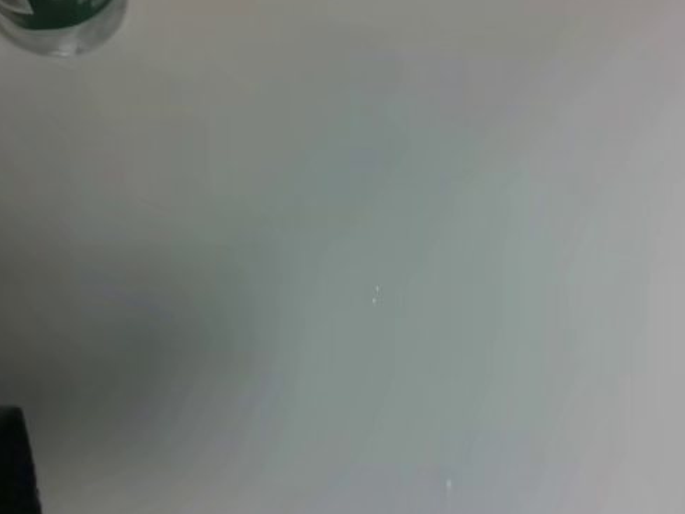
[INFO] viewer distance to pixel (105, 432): 31 centimeters.
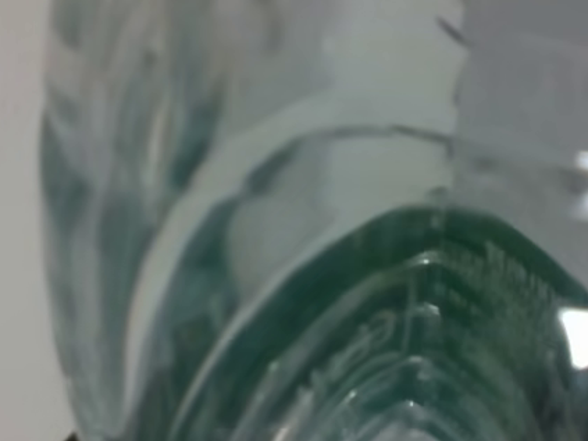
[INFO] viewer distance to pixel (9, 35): 25 centimeters.
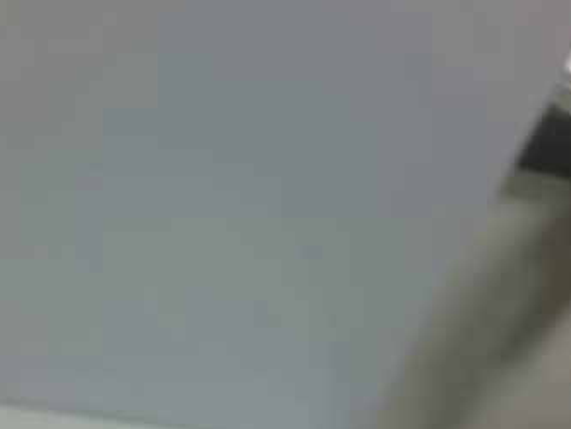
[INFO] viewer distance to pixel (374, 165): 54 centimeters.
